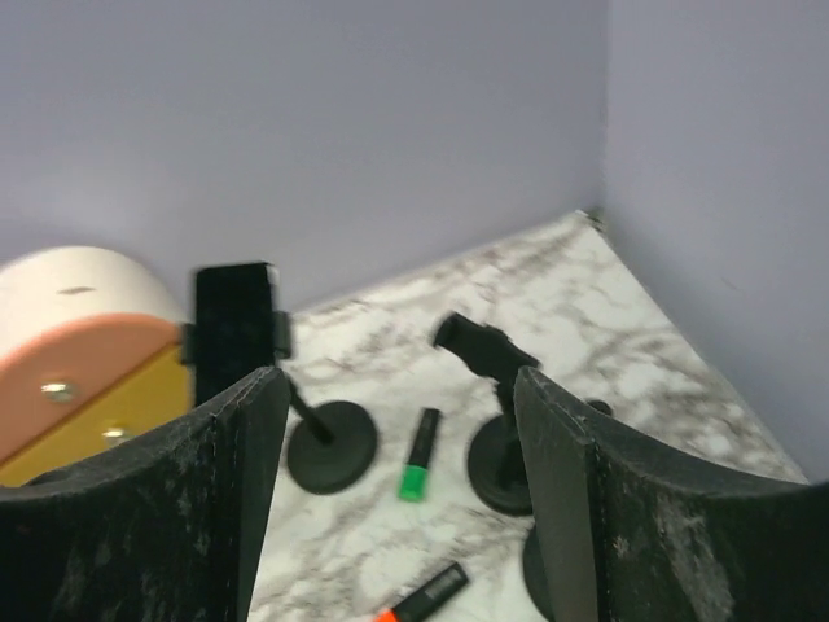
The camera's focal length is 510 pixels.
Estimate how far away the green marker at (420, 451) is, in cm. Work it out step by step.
True size ≈ 10.2 cm
Endpoints: (410, 500), (429, 409)
Apparent size = √((429 − 410)² + (500 − 409)²) = 93 px
Depth = focal length × true size ÷ apparent size = 510 × 10.2 ÷ 93 = 55.9 cm
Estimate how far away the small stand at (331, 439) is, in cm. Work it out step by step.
True size ≈ 10.5 cm
Endpoints: (329, 492), (334, 401)
Apparent size = √((334 − 329)² + (492 − 401)²) = 91 px
Depth = focal length × true size ÷ apparent size = 510 × 10.5 ÷ 91 = 58.8 cm
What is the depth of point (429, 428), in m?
0.56
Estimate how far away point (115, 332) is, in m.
0.46
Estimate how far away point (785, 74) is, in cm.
36.7
